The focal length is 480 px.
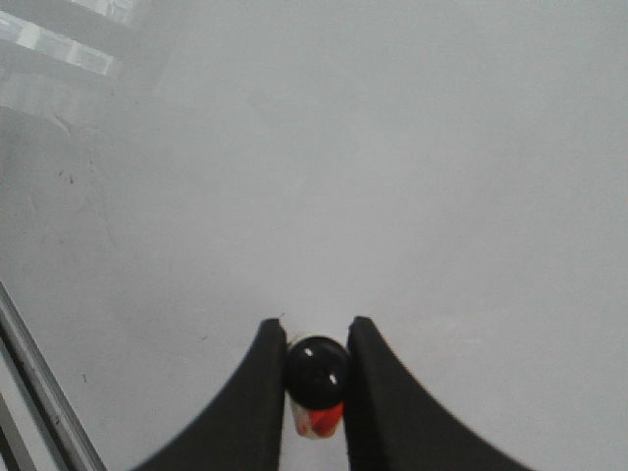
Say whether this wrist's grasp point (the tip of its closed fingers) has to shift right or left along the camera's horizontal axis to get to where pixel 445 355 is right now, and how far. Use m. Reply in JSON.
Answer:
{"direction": "right", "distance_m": 0.048}

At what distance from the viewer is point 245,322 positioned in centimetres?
23.1

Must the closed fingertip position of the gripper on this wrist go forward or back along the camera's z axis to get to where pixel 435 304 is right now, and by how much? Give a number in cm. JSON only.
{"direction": "forward", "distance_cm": 6.9}

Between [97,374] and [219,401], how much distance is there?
0.794 feet

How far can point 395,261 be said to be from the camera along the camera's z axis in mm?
195

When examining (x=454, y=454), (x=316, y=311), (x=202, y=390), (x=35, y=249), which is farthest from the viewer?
(x=35, y=249)

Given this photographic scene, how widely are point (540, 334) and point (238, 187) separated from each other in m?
0.150

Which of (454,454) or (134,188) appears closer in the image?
(454,454)

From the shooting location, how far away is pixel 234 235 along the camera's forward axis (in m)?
0.241

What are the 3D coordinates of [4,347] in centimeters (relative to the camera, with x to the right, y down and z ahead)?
(-21.9, 8.5, 33.8)

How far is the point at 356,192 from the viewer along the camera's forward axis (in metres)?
0.207

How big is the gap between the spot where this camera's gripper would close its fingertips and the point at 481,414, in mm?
89

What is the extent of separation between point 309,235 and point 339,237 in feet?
0.050

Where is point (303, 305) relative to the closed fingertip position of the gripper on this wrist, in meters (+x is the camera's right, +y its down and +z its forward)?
(-0.007, 0.004, 0.098)

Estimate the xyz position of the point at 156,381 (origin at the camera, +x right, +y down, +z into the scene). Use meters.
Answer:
(-0.086, 0.083, 0.257)

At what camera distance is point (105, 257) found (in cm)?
29.6

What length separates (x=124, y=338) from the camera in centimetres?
27.6

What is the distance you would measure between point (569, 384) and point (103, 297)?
250mm

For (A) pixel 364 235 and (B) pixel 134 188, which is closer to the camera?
(A) pixel 364 235

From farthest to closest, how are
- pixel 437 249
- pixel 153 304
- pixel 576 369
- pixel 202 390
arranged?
pixel 153 304, pixel 202 390, pixel 437 249, pixel 576 369

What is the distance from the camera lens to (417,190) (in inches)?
7.61

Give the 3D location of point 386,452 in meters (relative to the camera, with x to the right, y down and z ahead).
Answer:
(0.009, 0.030, 0.064)

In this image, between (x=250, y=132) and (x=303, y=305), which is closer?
(x=303, y=305)

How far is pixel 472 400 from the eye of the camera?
0.176m

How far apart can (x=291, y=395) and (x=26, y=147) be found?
1.190ft

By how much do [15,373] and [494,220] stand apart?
1.063ft

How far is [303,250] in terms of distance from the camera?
0.218 metres
